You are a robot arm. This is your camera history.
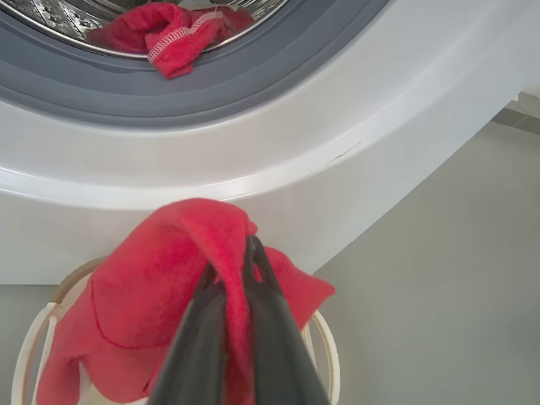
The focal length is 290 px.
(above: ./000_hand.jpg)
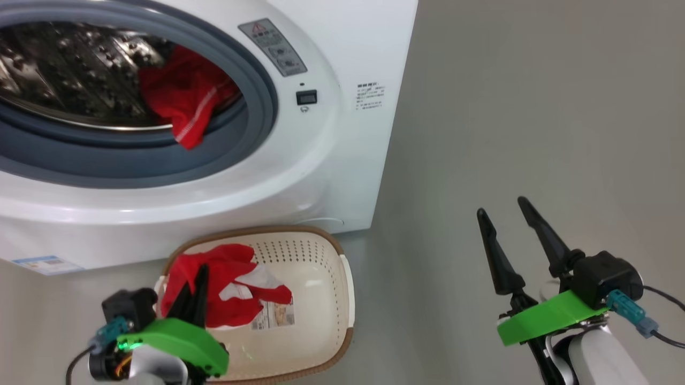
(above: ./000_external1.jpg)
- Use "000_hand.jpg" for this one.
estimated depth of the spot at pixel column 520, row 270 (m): 0.86
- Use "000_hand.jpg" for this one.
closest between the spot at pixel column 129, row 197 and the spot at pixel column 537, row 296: spot at pixel column 129, row 197
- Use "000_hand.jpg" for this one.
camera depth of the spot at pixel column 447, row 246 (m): 0.80
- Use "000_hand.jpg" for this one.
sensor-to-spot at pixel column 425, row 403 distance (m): 0.51
